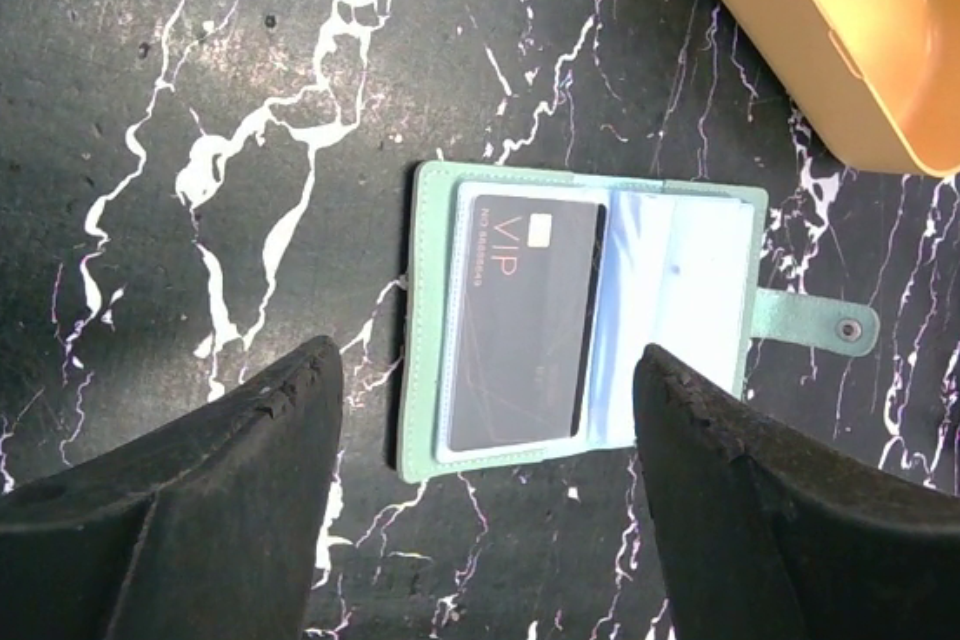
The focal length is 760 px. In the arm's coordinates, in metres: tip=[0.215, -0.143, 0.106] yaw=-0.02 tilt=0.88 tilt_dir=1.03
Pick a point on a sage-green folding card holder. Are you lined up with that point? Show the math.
Sage-green folding card holder: at (830, 324)
Spot straight below the gripper: (330, 288)
Error right in the image ≈ 0.203 m
Error up in the image ≈ -0.027 m
Image right, in the arm's axes = (cos(yaw), sin(yaw)) = (cos(-0.02), sin(-0.02)) = (1.000, -0.020)
Image up, in the arm's axes = (-sin(yaw), cos(yaw)) = (0.020, 1.000)
Move = error right × image right + error up × image up = 0.203 × (1.000, -0.020) + (-0.027) × (0.020, 1.000) = (0.202, -0.031) m
Goal = tip + move = (0.215, -0.143) + (0.202, -0.031) = (0.417, -0.174) m
Length of the move = √(0.202² + (-0.031)²) = 0.204 m
Lined up (within 0.02 m)? 0.204 ≥ 0.02, so no
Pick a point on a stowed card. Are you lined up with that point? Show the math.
Stowed card: at (527, 249)
Spot straight below the gripper: (330, 288)
Error right in the image ≈ 0.064 m
Error up in the image ≈ 0.009 m
Image right, in the arm's axes = (cos(yaw), sin(yaw)) = (cos(-0.02), sin(-0.02)) = (1.000, -0.020)
Image up, in the arm's axes = (-sin(yaw), cos(yaw)) = (0.020, 1.000)
Move = error right × image right + error up × image up = 0.064 × (1.000, -0.020) + 0.009 × (0.020, 1.000) = (0.064, 0.008) m
Goal = tip + move = (0.215, -0.143) + (0.064, 0.008) = (0.279, -0.135) m
Length of the move = √(0.064² + 0.008²) = 0.064 m
Lined up (within 0.02 m)? 0.064 ≥ 0.02, so no
